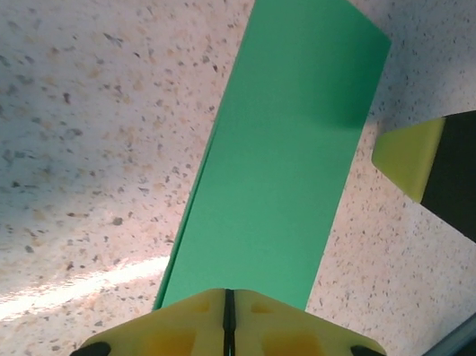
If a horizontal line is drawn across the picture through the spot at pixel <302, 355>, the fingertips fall above it.
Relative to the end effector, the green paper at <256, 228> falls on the right.
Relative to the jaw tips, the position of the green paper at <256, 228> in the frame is higher.
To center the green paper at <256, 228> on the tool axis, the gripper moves 1 cm to the right and 3 cm down.
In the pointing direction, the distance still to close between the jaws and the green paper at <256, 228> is 8 cm.
